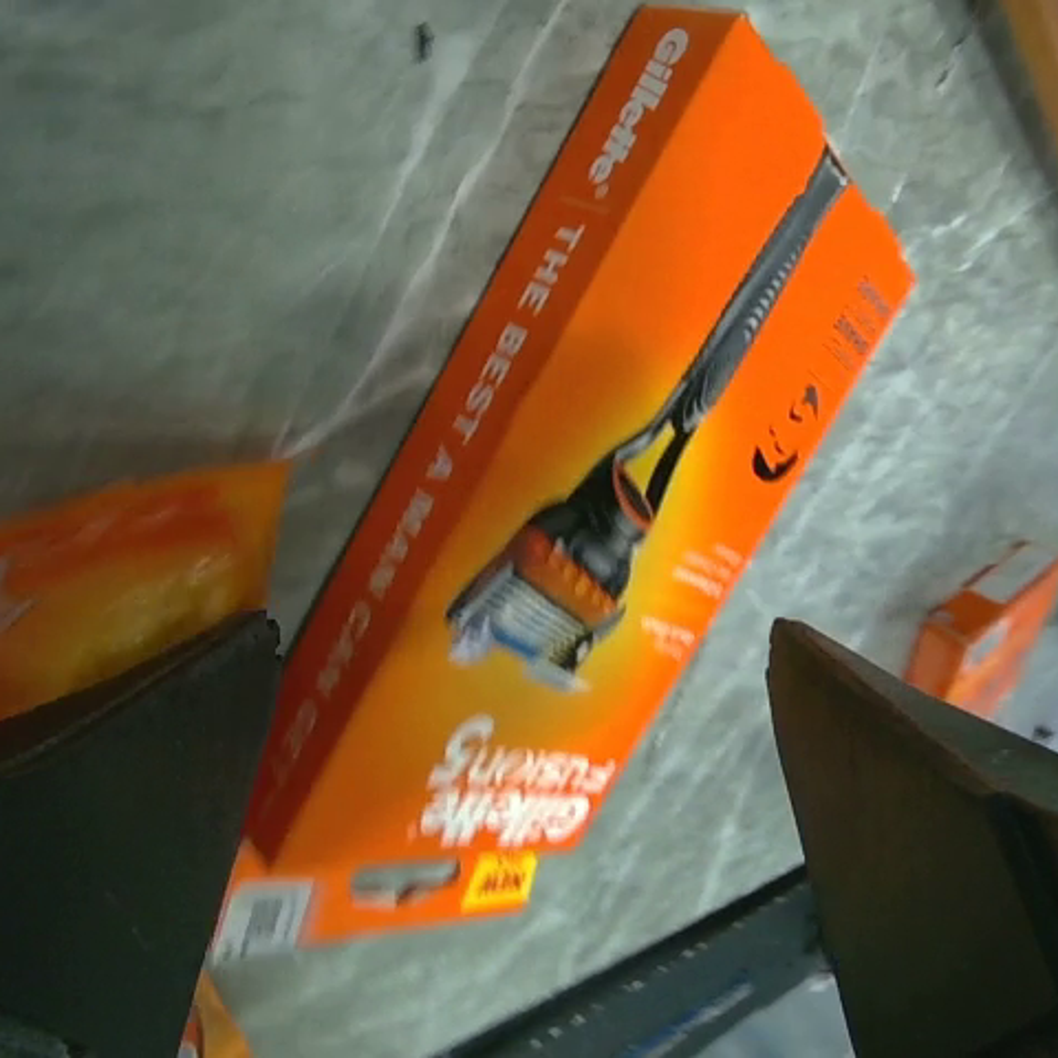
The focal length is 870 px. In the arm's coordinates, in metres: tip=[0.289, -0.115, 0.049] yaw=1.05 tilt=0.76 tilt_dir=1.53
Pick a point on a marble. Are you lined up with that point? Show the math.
Marble: at (173, 232)
Where the gripper would land if lowered vertically: (461, 589)
Error right in the image ≈ -0.031 m
Error up in the image ≈ 0.065 m
Image right, in the arm's axes = (cos(yaw), sin(yaw)) = (cos(1.05), sin(1.05)) = (0.498, 0.867)
Image up, in the arm's axes = (-sin(yaw), cos(yaw)) = (-0.867, 0.498)
Move = error right × image right + error up × image up = -0.031 × (0.498, 0.867) + 0.065 × (-0.867, 0.498) = (-0.072, 0.005) m
Target = tip + move = (0.289, -0.115) + (-0.072, 0.005) = (0.217, -0.110) m
Length of the move = √((-0.072)² + 0.005²) = 0.072 m
Lined up (within 0.02 m)? 0.072 ≥ 0.02, so no
